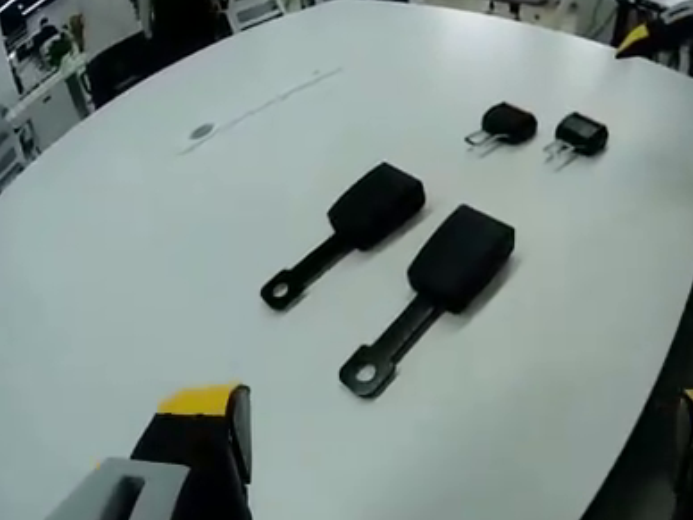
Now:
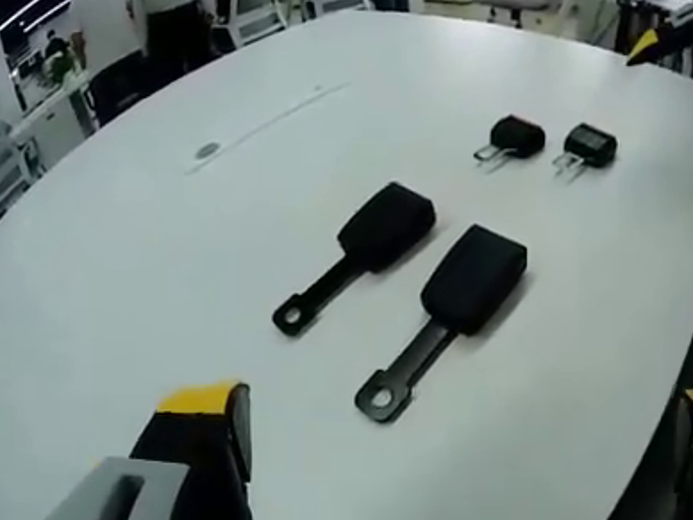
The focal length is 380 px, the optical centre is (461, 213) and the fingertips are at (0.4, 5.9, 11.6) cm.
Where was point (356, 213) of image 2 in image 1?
[346, 192]
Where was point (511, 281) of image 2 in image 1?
[498, 261]
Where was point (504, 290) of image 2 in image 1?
[491, 270]
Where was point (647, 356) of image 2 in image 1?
[633, 341]
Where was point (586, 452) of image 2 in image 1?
[570, 437]
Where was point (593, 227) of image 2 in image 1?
[582, 213]
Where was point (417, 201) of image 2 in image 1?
[406, 181]
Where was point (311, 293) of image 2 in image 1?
[300, 269]
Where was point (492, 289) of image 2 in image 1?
[478, 269]
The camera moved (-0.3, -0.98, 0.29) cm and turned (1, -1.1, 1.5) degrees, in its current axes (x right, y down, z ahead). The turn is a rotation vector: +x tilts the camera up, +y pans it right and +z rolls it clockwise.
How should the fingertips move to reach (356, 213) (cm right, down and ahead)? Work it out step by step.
Match in image 1: (346, 192)
Lens distortion: too large to triangulate
Depth by eye ≈ 29.6 cm
Right of the camera ≈ -8.4 cm
Down from the camera ≈ 0.0 cm
Offset = (right, down, depth) - fingertips = (-8.4, 0.0, 29.6) - (0.4, 5.9, 11.6) = (-8.8, -5.9, 18.0) cm
Between the fingers? no
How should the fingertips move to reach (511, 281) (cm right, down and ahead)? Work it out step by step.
Match in image 1: (498, 261)
Lens distortion: too large to triangulate
Depth by eye ≈ 25.6 cm
Right of the camera = (x - centre x) · depth / focal length = (511 - 461) · 25.6 / 380 = 3.4 cm
Down from the camera = (y - centre y) · depth / focal length = (281 - 213) · 25.6 / 380 = 4.6 cm
Offset = (right, down, depth) - fingertips = (3.4, 4.6, 25.6) - (0.4, 5.9, 11.6) = (3.0, -1.3, 14.0) cm
Between the fingers? no
